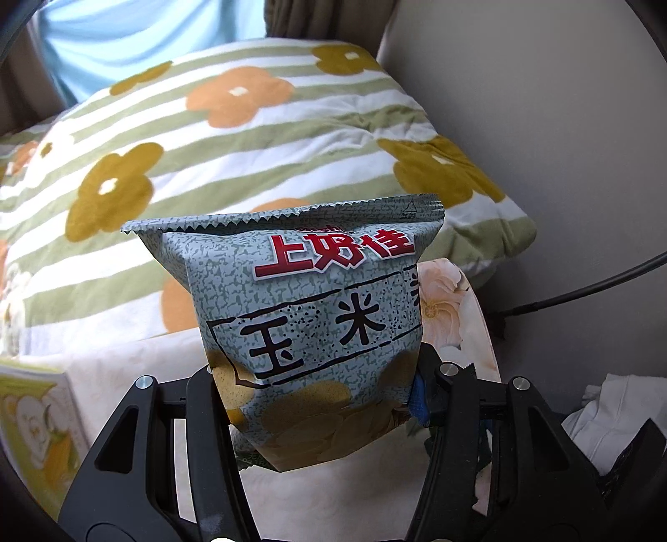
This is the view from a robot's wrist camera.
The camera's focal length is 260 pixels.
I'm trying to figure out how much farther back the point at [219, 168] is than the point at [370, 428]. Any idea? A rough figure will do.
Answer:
38 centimetres
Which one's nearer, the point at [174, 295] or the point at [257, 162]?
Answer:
The point at [174, 295]
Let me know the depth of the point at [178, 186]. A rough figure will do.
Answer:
43 centimetres
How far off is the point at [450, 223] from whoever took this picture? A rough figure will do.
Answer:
41 centimetres
